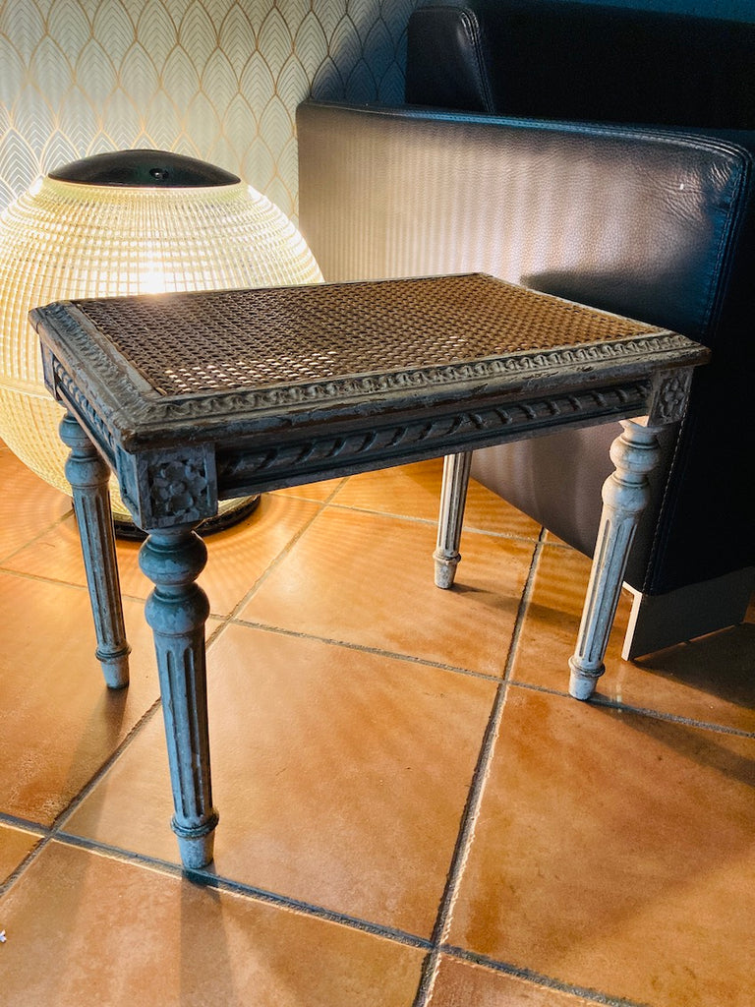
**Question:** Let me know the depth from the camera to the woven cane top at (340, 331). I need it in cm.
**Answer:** roughly 95.1 centimeters

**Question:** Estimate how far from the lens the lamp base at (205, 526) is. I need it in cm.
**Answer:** roughly 139.7 centimeters

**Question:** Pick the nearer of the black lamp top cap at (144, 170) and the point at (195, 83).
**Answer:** the black lamp top cap at (144, 170)

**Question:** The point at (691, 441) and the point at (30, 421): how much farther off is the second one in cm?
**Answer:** roughly 16.4 centimeters

